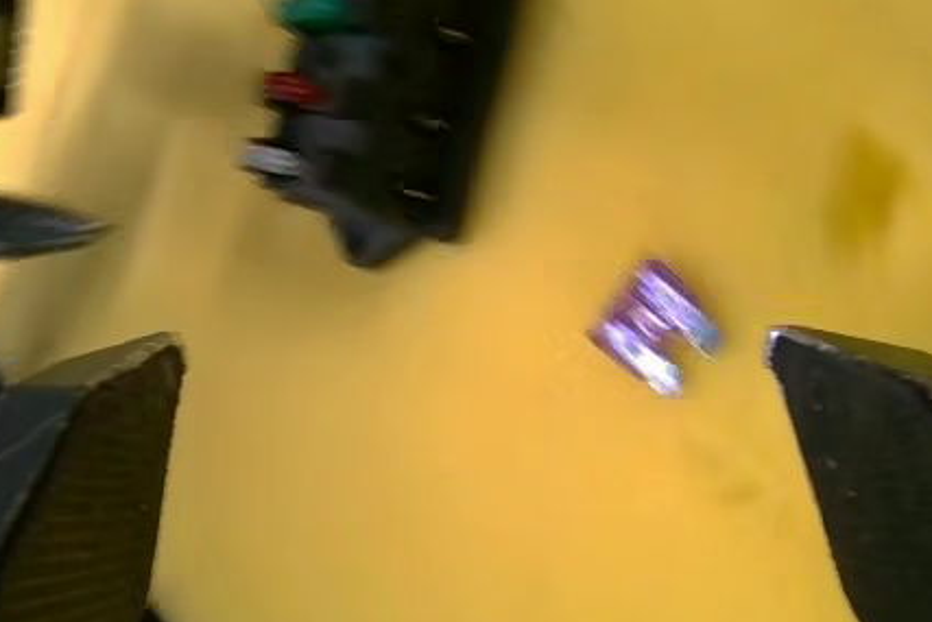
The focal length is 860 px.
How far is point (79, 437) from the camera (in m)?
0.07
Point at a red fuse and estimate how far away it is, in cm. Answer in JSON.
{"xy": [284, 88], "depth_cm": 17.9}
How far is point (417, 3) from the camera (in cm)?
17.5
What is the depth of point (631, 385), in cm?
14.6
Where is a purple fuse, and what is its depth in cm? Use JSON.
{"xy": [653, 311], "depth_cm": 14.6}
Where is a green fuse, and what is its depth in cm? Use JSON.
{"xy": [324, 9], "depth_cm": 17.6}
